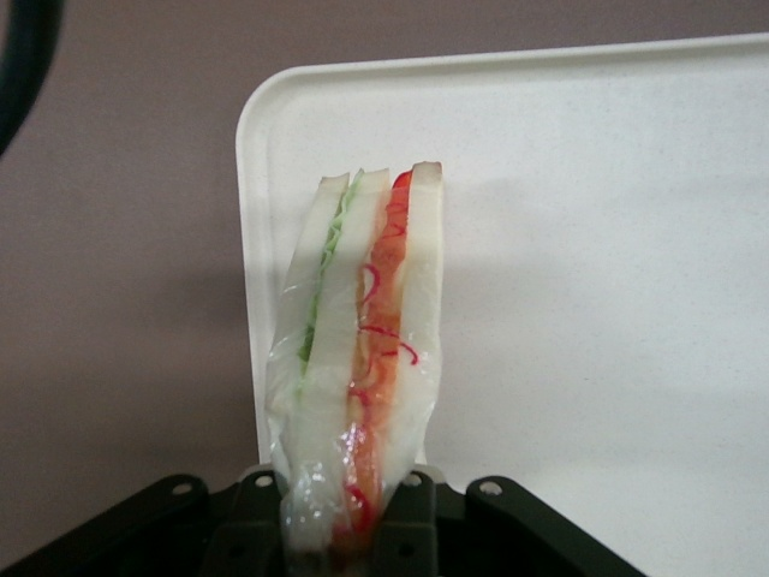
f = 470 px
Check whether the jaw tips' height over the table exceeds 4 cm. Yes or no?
yes
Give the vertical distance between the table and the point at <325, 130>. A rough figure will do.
0 cm
